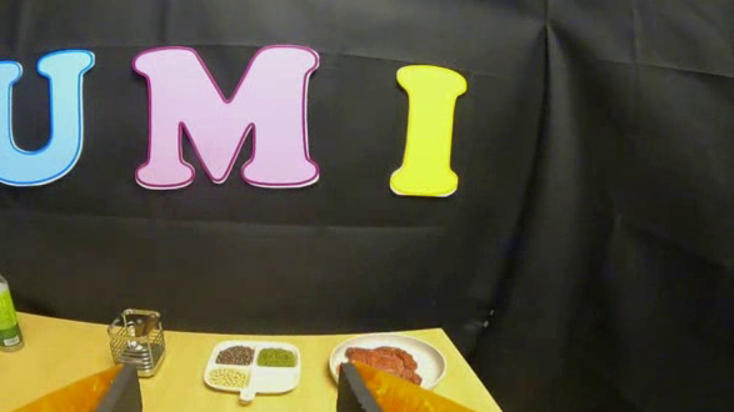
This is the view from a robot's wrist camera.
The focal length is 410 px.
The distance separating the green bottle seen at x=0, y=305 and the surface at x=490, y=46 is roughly 1185 millimeters.
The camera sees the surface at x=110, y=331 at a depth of 548 millimeters.
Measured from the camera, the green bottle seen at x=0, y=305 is 495 millimeters away.
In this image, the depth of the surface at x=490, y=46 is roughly 852 millimeters.
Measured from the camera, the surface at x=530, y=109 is 906 millimeters away.
